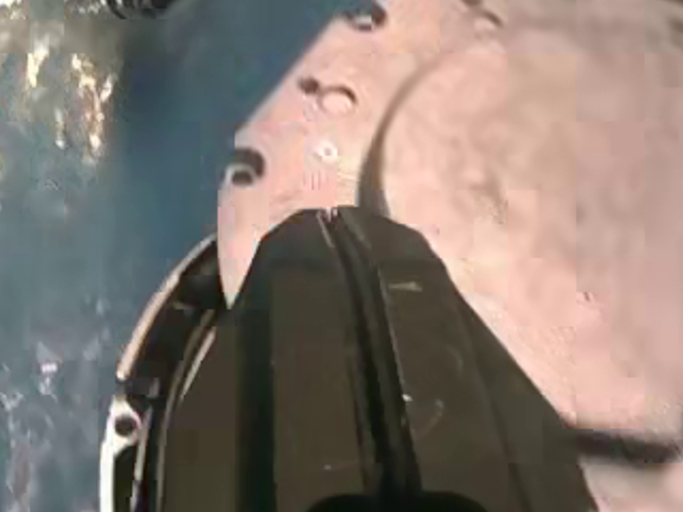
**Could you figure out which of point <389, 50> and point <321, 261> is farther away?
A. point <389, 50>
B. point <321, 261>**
A

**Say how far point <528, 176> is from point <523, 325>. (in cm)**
2.2 cm

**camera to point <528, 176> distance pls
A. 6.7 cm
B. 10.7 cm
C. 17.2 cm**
B

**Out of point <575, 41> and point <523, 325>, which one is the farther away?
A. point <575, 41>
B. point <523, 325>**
A

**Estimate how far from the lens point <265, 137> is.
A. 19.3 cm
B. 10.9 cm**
B

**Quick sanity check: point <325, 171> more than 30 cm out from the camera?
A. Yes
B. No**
B

